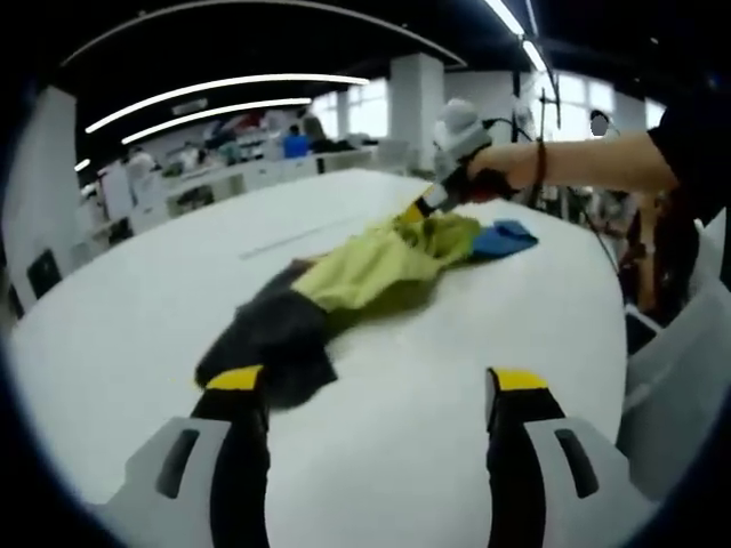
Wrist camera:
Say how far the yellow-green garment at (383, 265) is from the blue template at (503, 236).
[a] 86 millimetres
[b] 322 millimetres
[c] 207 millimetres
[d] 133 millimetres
[b] 322 millimetres
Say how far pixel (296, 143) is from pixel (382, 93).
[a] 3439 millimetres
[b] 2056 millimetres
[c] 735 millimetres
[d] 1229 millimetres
[a] 3439 millimetres
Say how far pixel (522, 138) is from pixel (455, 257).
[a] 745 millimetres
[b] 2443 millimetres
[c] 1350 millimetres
[a] 745 millimetres
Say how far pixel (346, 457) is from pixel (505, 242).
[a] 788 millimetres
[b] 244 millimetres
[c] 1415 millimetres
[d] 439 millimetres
[d] 439 millimetres
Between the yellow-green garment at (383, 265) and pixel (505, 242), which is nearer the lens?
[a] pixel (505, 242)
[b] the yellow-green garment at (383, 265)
[b] the yellow-green garment at (383, 265)
